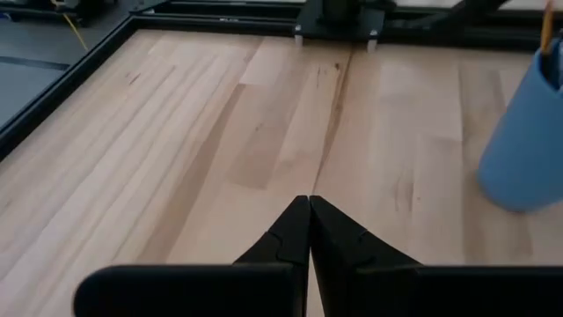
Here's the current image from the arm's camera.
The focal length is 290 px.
what is distance of the blue cup to the camera
I need it in cm. Approximately 20.7cm
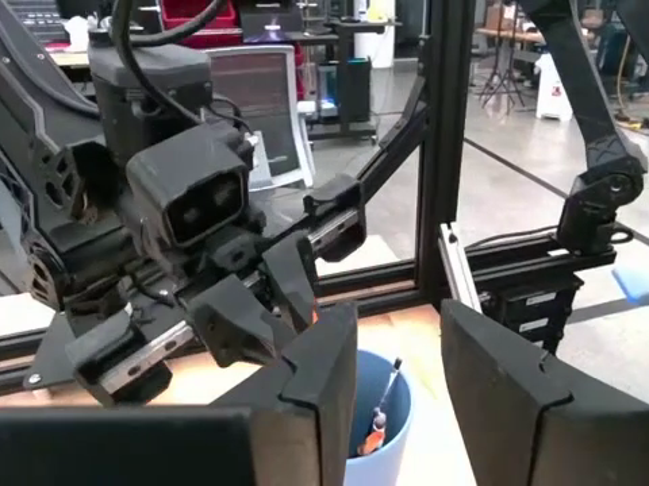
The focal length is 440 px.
what is distance of the blue cup to the camera
I need it in cm. Approximately 29.3cm
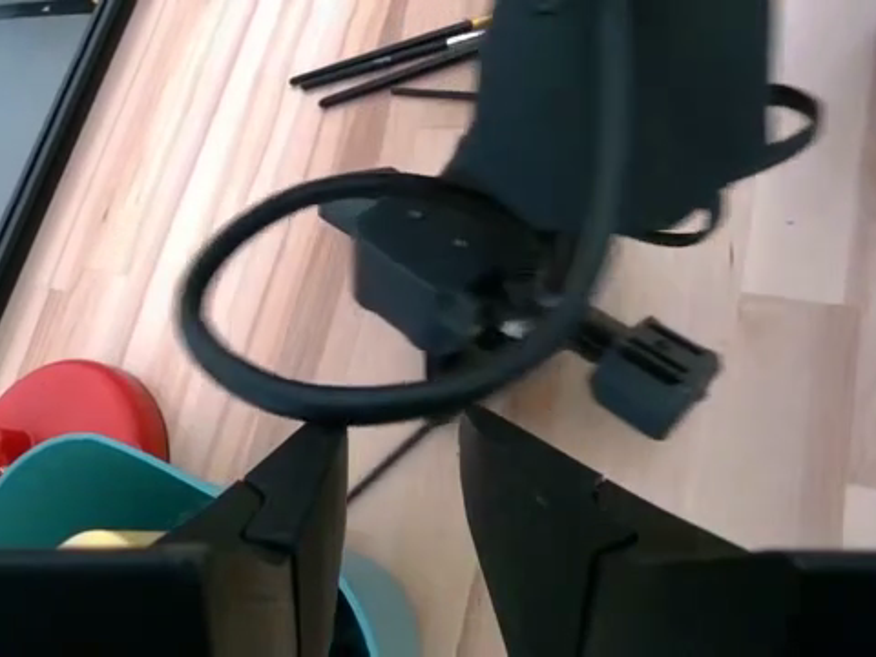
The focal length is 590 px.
what is distance of the blue cup located at [84, 484] to the camera
I need it in cm. Approximately 26.2cm
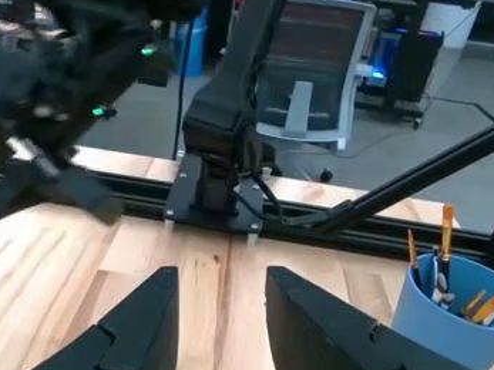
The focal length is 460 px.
what is distance of the blue cup to the camera
I need it in cm. Approximately 31.7cm
